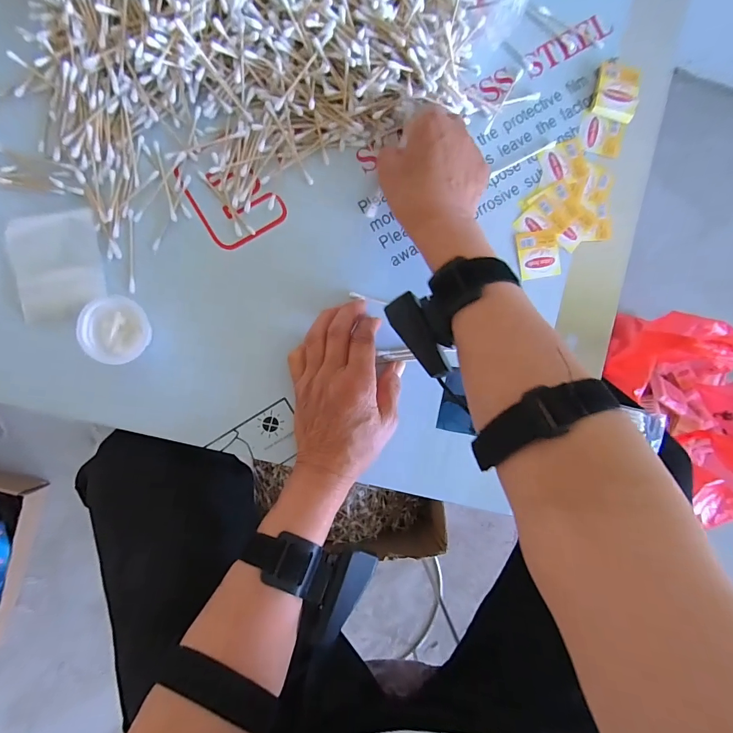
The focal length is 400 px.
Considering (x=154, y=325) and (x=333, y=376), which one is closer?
(x=333, y=376)

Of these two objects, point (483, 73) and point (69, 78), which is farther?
point (483, 73)

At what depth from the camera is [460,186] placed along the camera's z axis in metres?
0.302

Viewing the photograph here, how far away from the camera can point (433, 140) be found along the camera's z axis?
0.962 feet

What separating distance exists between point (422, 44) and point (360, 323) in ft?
0.761

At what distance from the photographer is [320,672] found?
0.334 meters

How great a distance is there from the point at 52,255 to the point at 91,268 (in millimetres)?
32

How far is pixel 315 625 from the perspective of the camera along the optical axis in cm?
28.6

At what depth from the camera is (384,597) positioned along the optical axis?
820 millimetres

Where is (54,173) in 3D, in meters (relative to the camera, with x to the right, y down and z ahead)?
(-0.263, -0.162, 0.333)

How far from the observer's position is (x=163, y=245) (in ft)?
1.134

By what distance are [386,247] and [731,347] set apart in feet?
1.755

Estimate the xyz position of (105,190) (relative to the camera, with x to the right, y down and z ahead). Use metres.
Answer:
(-0.225, -0.152, 0.340)

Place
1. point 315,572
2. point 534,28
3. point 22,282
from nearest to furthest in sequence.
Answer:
point 315,572 → point 22,282 → point 534,28

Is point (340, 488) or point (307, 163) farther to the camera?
point (307, 163)

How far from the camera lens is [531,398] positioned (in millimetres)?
218

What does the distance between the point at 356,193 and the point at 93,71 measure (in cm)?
23.0

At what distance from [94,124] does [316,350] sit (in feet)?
0.867

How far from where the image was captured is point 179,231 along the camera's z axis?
13.57 inches

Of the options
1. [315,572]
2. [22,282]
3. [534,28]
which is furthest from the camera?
[534,28]

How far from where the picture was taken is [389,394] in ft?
1.113

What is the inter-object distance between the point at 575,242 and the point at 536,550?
292 millimetres

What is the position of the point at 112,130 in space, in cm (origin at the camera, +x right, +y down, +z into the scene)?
(-21.5, -20.0, 33.5)
